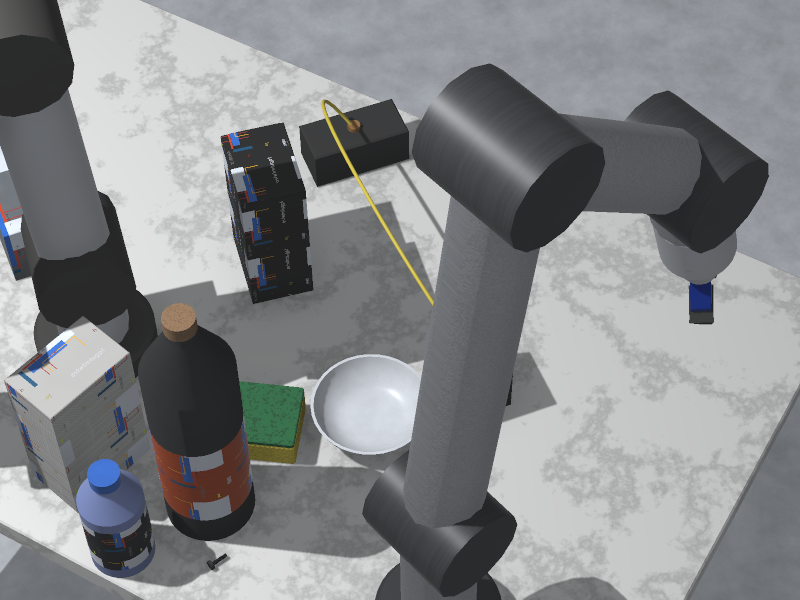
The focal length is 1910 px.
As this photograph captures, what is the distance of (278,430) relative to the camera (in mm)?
1892

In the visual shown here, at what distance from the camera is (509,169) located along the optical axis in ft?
4.178

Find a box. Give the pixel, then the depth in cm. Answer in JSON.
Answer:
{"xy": [268, 212], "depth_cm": 191.6}

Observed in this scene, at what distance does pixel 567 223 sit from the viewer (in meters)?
1.340

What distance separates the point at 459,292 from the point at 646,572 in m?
0.555

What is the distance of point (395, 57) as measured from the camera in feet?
11.102

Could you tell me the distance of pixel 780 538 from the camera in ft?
9.197

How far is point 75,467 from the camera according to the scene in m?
1.827

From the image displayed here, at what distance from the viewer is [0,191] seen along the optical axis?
2026 mm

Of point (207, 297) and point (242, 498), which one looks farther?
point (207, 297)

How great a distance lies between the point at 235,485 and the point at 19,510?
0.236m

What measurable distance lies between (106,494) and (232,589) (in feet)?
0.553

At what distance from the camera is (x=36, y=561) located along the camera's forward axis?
109.94 inches

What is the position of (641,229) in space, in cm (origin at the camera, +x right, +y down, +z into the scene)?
(26.3, -7.7, 208.5)

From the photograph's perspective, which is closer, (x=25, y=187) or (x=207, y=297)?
(x=25, y=187)

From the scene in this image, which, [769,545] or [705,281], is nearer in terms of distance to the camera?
[705,281]

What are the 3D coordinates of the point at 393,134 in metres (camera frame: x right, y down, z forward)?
(-0.007, -0.182, 2.104)

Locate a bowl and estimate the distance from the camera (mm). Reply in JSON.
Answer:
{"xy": [367, 404], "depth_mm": 1949}

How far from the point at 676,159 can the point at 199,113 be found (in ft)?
2.842
